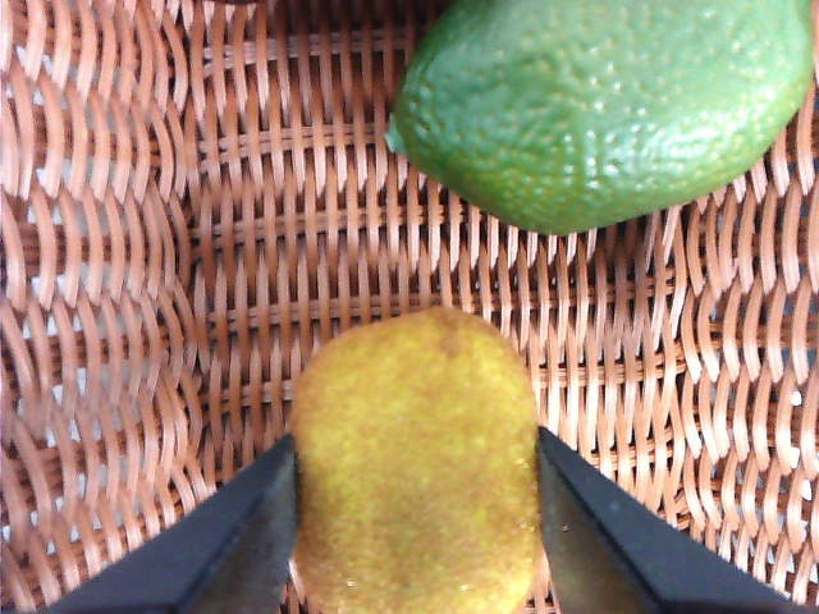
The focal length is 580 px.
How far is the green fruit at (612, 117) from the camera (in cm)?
11.1
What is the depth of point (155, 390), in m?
0.144
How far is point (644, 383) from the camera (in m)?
0.159
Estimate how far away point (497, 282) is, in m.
0.157
